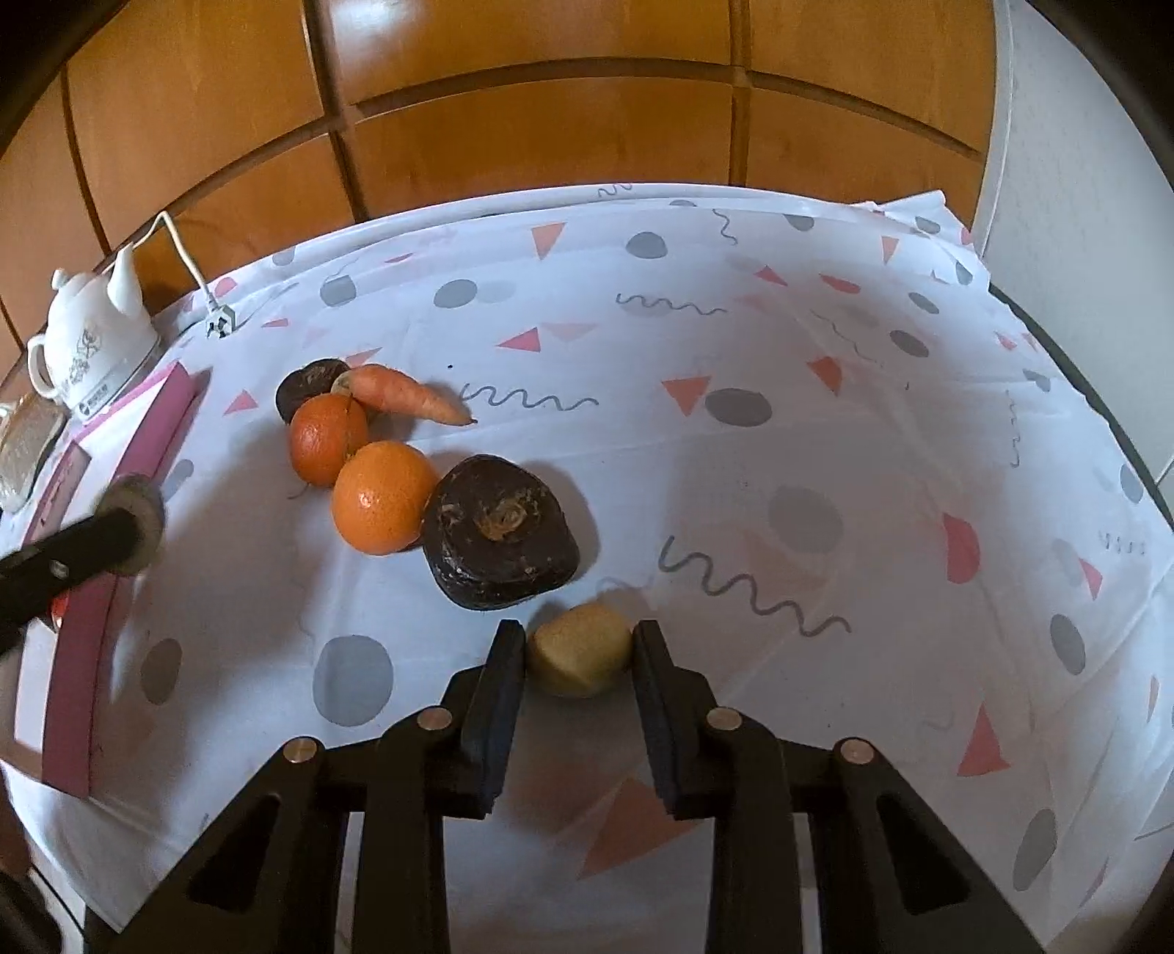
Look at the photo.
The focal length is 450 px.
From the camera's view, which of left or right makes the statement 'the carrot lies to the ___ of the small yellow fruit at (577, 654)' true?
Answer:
left
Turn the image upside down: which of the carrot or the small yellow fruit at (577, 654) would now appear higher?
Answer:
the small yellow fruit
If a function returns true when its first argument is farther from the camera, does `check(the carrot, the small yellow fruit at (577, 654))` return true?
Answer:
yes
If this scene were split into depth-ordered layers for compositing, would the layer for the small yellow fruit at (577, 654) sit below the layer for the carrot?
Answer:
no
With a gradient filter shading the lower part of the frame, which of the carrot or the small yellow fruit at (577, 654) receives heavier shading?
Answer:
the small yellow fruit
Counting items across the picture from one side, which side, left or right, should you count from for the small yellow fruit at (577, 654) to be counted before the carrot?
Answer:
right
